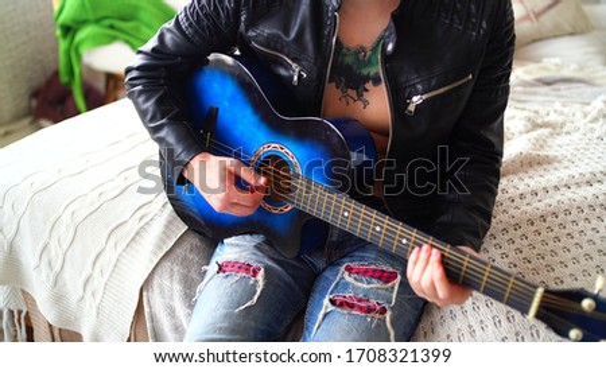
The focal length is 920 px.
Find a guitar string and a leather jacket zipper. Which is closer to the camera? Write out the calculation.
Guitar string: at (454, 255), depth ≈ 150.2 cm
Leather jacket zipper: at (330, 59), depth ≈ 174.5 cm
Compare the depths: 150.2 < 174.5
Answer: guitar string
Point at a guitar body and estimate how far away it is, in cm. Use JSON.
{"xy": [265, 142], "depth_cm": 176.9}
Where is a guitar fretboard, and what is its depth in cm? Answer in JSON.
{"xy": [411, 240], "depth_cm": 155.2}
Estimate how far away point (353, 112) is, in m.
1.77
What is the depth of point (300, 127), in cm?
172.7
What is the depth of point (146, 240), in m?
1.86
